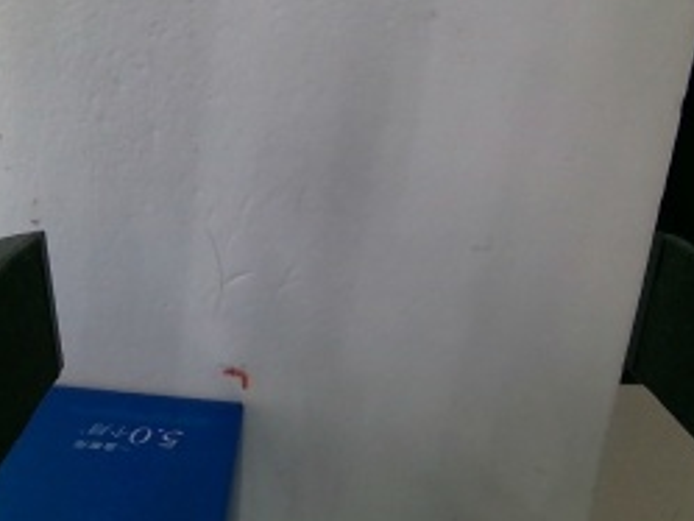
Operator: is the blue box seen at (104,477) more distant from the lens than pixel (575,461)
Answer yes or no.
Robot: No
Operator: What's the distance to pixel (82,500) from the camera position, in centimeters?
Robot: 16.7
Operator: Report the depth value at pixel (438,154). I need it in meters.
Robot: 0.212
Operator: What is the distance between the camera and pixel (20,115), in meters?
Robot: 0.196
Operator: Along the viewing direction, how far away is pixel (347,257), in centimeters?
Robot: 22.0
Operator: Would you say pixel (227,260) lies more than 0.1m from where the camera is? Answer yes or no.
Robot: Yes
